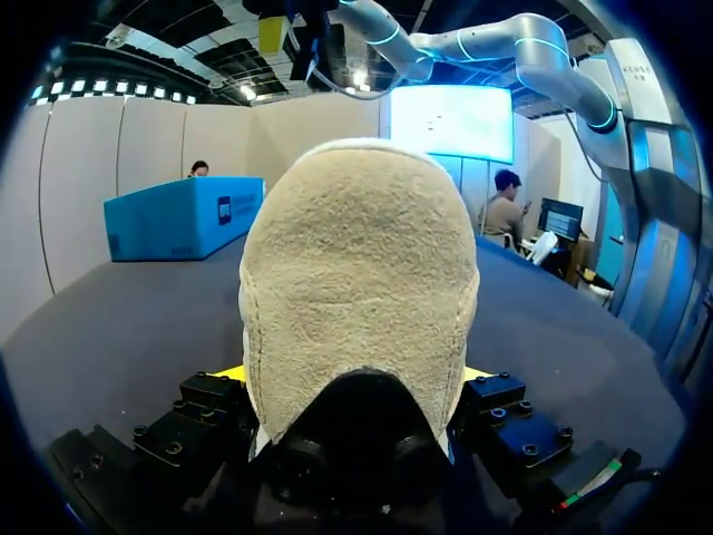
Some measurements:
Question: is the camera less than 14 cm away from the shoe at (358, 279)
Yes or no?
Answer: yes

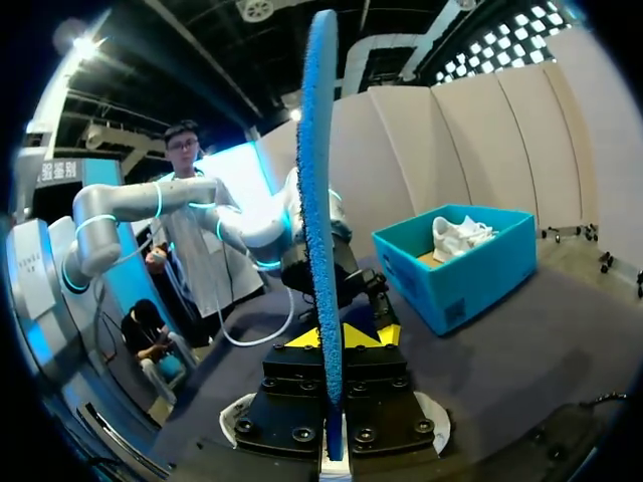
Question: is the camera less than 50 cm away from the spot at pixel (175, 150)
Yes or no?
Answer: no

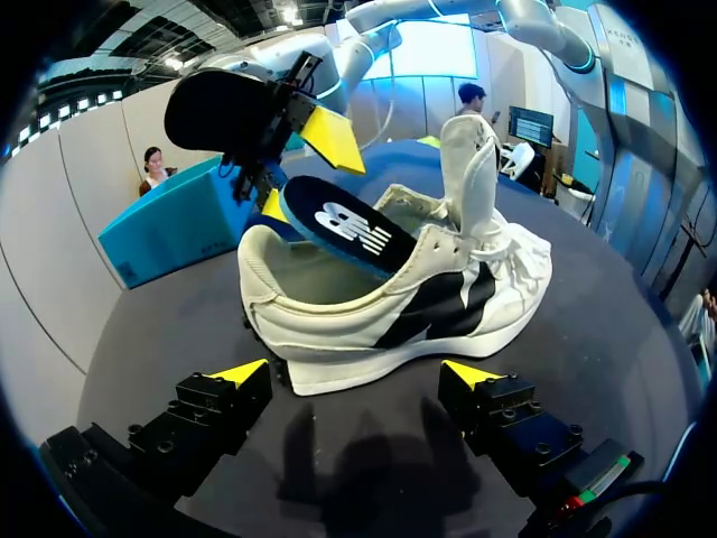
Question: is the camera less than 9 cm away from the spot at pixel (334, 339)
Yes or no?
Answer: no

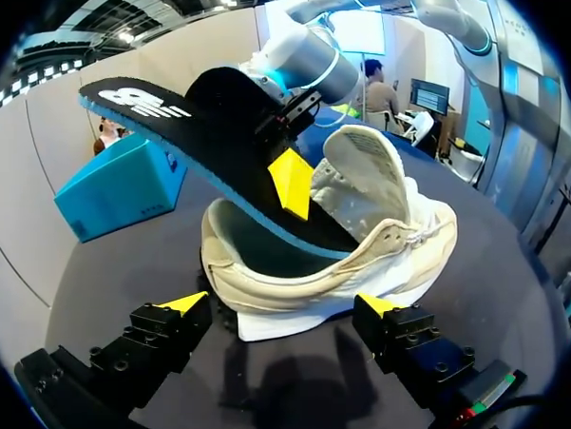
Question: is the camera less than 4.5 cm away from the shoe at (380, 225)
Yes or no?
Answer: no

